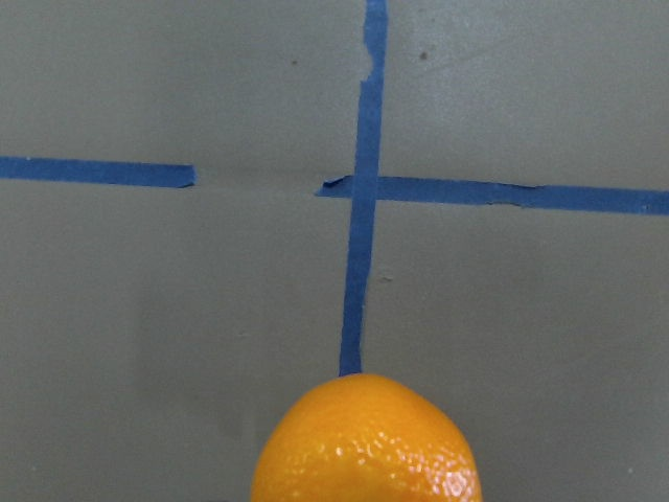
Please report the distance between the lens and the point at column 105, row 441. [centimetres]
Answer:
Somewhere near 20 cm.
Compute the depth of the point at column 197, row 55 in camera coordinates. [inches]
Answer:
8 in, roughly.
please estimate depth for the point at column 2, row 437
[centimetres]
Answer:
The camera is 20 cm from the point at column 2, row 437.
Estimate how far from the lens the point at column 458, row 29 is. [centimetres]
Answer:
It's about 21 cm away.
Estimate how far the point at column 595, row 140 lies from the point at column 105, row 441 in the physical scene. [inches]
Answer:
9 in
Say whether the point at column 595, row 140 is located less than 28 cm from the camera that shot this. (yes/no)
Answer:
Yes.
